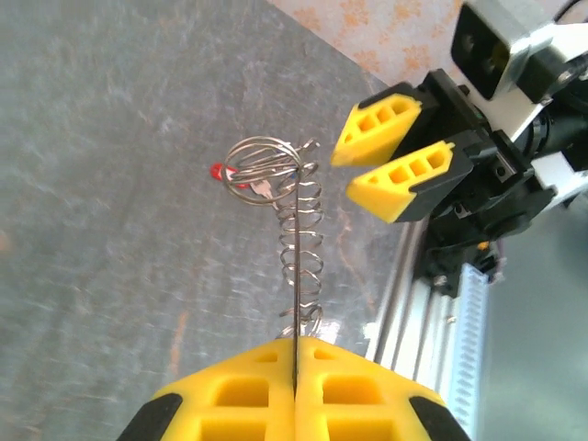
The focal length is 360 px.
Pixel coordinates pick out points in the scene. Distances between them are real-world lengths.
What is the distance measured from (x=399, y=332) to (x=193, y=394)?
405 mm

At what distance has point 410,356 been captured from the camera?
41.9 centimetres

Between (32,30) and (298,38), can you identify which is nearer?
(32,30)

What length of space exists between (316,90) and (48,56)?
35.8 centimetres

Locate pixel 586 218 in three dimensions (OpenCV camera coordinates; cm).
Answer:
(59.7, -0.6, 72.0)

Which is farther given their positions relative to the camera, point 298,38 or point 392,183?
point 298,38

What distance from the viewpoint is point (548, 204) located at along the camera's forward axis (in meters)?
0.399

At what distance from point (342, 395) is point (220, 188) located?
0.366 metres

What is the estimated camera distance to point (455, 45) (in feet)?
0.667

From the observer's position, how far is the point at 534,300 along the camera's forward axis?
54.6 cm

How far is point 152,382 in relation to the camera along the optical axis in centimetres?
30.6

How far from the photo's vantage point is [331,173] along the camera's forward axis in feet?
1.640

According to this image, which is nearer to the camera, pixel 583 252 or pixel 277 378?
pixel 277 378

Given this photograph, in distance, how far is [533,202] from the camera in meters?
0.398

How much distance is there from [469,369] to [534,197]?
0.716ft

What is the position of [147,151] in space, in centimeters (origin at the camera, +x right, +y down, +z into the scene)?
(-16.0, -7.9, 40.4)

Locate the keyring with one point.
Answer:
(262, 186)

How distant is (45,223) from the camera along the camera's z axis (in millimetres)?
329

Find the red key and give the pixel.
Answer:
(219, 172)
